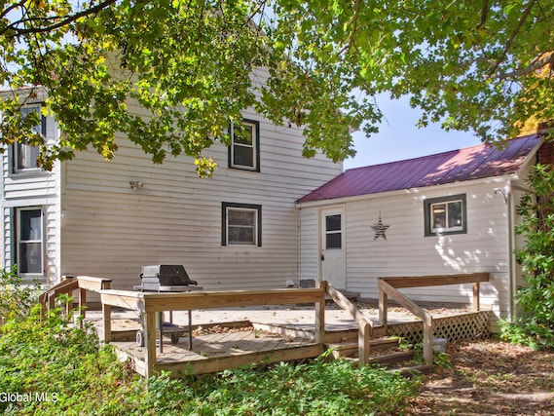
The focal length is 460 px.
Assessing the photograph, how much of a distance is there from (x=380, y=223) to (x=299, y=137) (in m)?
4.02

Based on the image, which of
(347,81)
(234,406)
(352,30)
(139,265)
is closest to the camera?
(234,406)

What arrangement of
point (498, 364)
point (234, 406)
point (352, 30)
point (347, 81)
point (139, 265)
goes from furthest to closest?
point (139, 265), point (347, 81), point (498, 364), point (352, 30), point (234, 406)

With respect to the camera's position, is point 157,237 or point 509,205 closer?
point 509,205

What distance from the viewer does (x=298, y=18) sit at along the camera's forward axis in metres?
7.65

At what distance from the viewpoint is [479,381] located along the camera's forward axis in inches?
254

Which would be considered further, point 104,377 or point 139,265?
point 139,265

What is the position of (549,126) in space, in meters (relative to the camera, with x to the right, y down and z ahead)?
(5.95, -1.78, 10.04)

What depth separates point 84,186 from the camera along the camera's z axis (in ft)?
33.9

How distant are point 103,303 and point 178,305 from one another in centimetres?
160

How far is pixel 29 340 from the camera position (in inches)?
265

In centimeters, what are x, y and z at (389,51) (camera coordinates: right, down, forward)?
(160, -223, 651)

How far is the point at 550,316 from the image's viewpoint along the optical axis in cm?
806

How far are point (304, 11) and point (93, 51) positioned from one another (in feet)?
11.2

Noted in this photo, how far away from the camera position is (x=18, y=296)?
28.6ft

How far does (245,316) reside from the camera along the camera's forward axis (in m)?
9.20

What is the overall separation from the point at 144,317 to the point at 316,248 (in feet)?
28.9

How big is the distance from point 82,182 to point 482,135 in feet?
29.4

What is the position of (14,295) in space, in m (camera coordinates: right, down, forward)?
(-5.00, 1.67, 8.60)

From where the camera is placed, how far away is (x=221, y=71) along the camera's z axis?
7523 mm

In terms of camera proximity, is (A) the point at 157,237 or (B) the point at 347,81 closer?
(B) the point at 347,81

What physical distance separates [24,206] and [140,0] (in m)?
7.45

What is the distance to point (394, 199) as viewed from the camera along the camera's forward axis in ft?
37.5
